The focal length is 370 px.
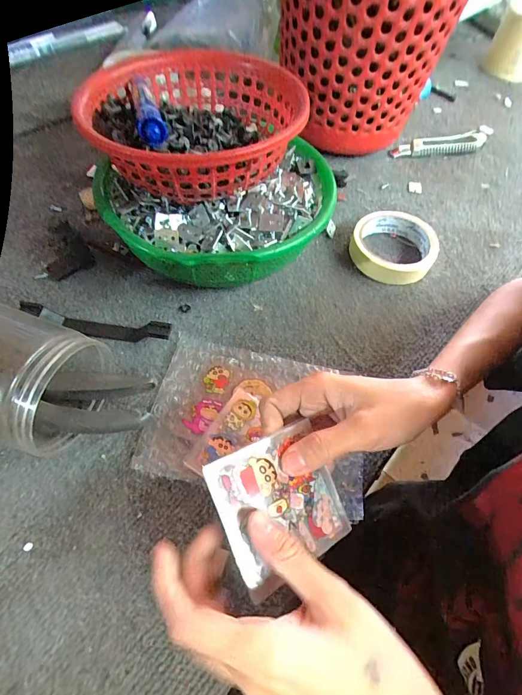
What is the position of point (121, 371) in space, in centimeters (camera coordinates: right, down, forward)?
(-12.5, 2.1, 33.3)

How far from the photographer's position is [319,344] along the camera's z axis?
36.1cm

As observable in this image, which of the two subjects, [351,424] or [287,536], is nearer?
[287,536]

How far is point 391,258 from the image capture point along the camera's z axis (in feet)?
1.411

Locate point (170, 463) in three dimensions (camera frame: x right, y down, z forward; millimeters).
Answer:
(-70, 90, 288)

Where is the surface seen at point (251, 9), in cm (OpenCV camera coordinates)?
(-1.6, -56.3, 62.0)

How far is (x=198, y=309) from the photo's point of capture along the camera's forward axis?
1.228 feet

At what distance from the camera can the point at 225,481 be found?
21.1 centimetres

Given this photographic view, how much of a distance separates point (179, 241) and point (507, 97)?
2.190 ft

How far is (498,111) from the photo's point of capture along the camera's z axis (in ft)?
2.011

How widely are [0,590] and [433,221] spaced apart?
0.545 meters

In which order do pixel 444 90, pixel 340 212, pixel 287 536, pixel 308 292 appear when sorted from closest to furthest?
1. pixel 287 536
2. pixel 308 292
3. pixel 340 212
4. pixel 444 90

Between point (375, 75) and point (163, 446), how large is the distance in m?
0.461

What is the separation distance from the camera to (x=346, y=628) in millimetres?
167

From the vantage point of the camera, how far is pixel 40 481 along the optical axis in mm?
278

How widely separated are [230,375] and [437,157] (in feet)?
1.520

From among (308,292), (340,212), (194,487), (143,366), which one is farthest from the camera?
(340,212)

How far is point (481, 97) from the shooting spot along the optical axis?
0.641 meters

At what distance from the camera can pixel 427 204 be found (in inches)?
19.01

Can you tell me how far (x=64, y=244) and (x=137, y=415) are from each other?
241 millimetres

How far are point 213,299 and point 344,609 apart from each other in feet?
0.934

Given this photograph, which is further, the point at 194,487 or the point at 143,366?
the point at 143,366
